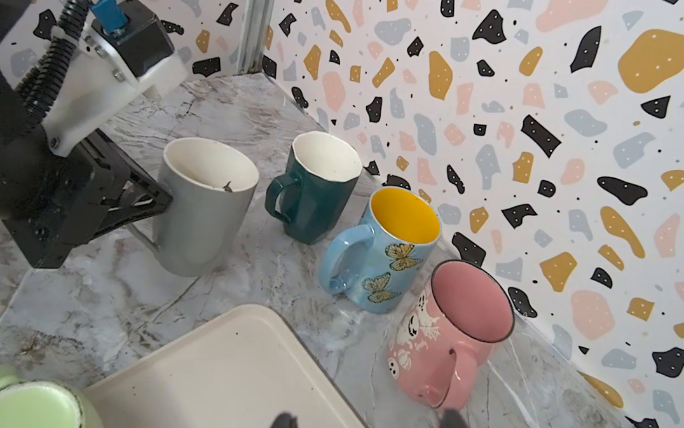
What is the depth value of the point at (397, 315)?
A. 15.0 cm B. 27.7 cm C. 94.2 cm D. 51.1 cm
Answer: D. 51.1 cm
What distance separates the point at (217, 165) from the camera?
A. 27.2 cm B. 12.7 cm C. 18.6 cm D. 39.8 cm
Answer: D. 39.8 cm
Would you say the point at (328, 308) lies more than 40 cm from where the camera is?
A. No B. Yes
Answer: B. Yes
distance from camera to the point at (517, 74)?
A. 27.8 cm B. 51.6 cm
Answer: B. 51.6 cm
